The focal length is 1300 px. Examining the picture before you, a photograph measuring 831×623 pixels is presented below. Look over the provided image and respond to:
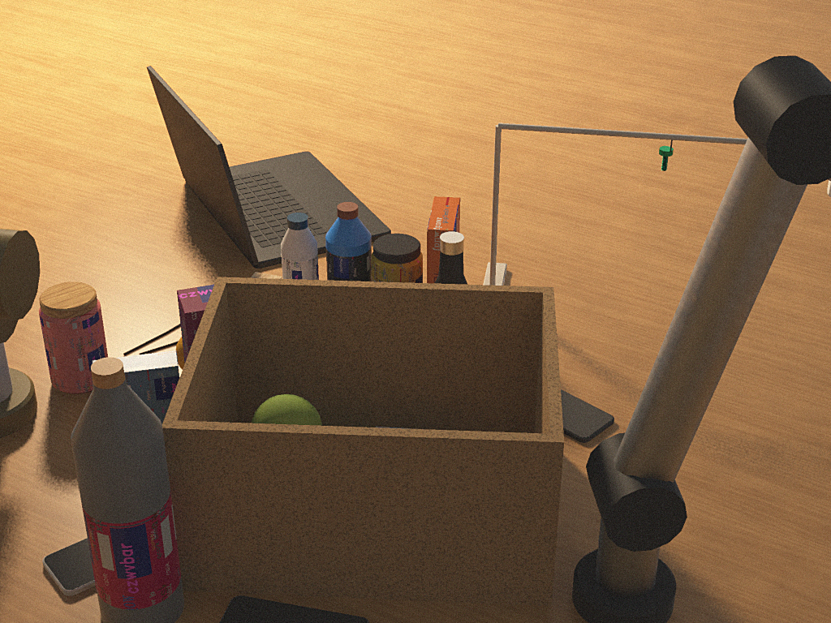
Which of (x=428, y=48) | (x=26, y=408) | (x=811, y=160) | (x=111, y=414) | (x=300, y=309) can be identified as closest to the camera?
(x=811, y=160)

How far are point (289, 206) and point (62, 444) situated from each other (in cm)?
67.2

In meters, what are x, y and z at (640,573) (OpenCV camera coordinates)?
(0.231, 0.269, 1.331)

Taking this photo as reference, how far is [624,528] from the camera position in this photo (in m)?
1.278

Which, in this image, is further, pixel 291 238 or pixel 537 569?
pixel 291 238

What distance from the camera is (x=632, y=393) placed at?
5.653 ft

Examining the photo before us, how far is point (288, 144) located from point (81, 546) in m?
1.112

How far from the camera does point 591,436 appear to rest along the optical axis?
1631 millimetres

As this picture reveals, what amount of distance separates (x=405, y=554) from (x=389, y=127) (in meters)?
1.260

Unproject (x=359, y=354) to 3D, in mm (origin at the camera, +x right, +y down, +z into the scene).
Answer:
(-69, 53, 1576)

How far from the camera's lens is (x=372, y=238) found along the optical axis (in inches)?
81.60

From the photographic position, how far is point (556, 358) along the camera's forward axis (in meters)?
1.397

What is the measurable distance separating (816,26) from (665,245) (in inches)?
45.70

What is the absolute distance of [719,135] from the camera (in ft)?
8.000

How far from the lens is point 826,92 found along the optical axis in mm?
1056

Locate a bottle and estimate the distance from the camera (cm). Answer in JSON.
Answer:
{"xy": [127, 502], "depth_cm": 125.4}

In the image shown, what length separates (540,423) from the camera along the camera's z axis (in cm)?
146.8

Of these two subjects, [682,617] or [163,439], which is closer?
[163,439]
